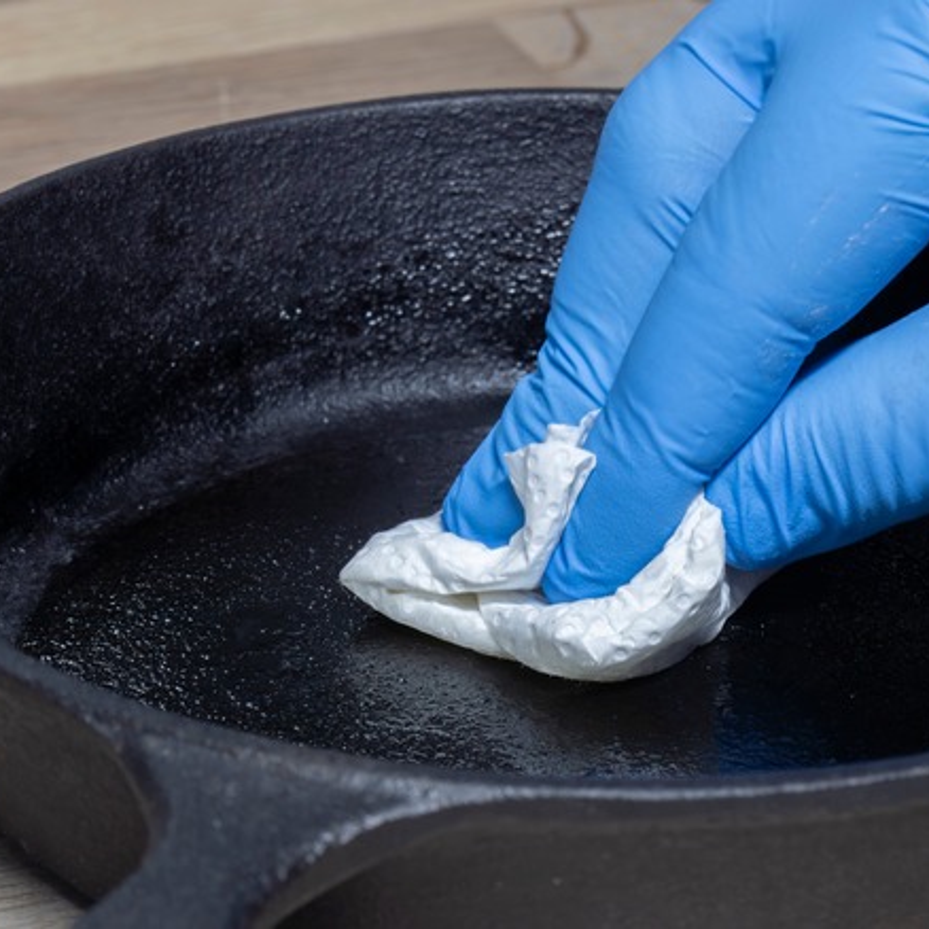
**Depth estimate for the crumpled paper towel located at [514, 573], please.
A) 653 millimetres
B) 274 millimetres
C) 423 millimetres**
C

